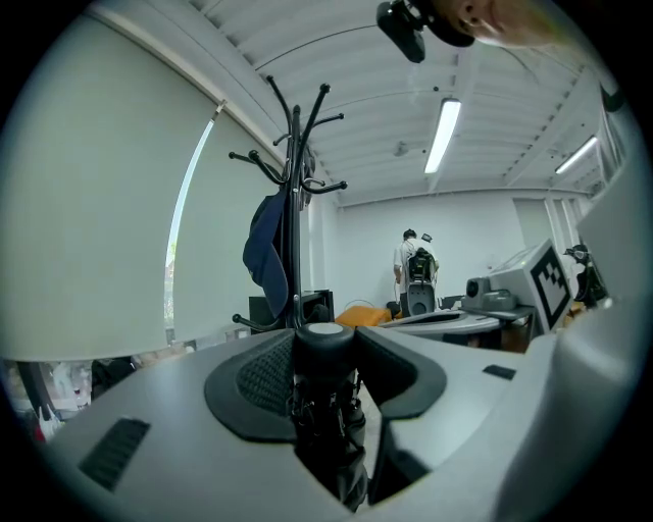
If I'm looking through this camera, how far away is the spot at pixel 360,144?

The camera is 68.8 in from the spot at pixel 360,144.

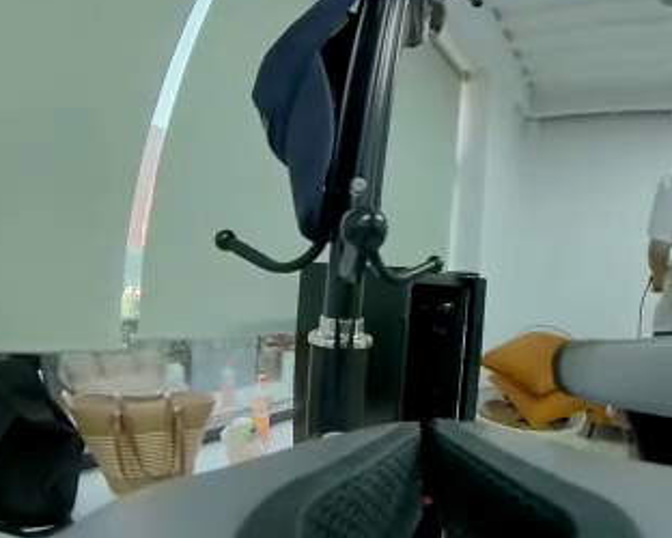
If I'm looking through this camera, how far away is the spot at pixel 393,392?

The camera is 26.8 in from the spot at pixel 393,392.

